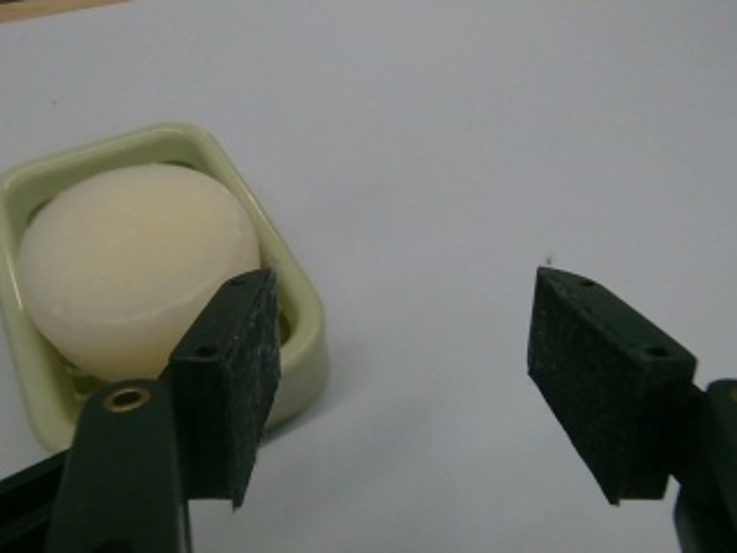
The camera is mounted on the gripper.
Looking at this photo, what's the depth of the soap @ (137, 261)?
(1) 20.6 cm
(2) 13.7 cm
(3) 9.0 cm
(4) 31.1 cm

2

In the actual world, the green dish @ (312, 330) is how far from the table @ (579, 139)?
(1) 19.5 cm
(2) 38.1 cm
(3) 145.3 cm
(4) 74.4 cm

1

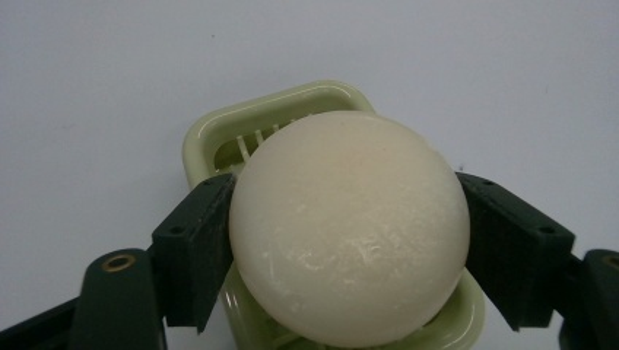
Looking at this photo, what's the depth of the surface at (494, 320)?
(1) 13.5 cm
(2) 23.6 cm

1

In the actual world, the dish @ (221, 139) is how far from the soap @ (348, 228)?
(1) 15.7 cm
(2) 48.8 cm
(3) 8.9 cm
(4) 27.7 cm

3

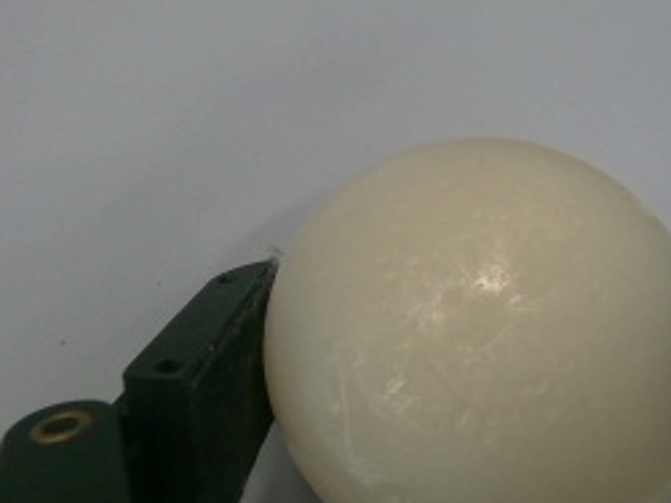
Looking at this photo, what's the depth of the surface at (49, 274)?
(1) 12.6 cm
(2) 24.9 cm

1

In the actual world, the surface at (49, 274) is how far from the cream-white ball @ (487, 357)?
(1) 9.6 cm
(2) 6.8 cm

1

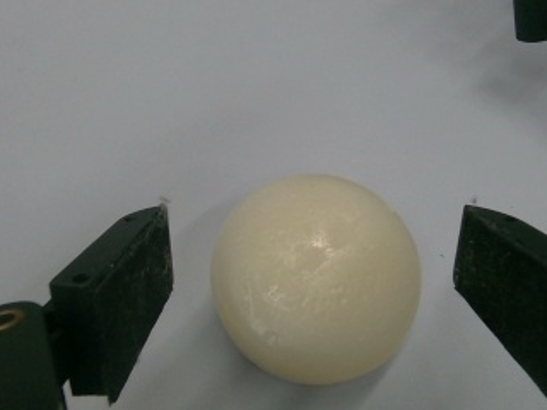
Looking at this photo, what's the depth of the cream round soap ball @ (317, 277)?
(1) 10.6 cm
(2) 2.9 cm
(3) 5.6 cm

1

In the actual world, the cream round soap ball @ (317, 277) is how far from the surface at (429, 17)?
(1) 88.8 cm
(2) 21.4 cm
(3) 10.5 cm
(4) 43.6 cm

2

